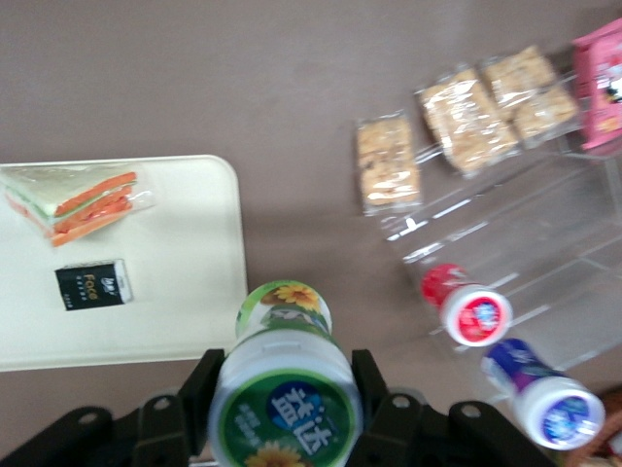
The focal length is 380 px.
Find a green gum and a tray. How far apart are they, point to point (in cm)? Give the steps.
Green gum: pixel (284, 380), depth ≈ 12.2 cm
Tray: pixel (194, 263), depth ≈ 47.8 cm
Offset across the image ≈ 14.4 cm
Depth offset = 47.8 - 12.2 = 35.6 cm
Distance = √(offset across the image² + depth offset²) = √(14.4² + 35.6²) = 38.4 cm
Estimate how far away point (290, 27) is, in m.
0.420
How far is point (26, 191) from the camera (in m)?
0.371
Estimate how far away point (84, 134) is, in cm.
43.6
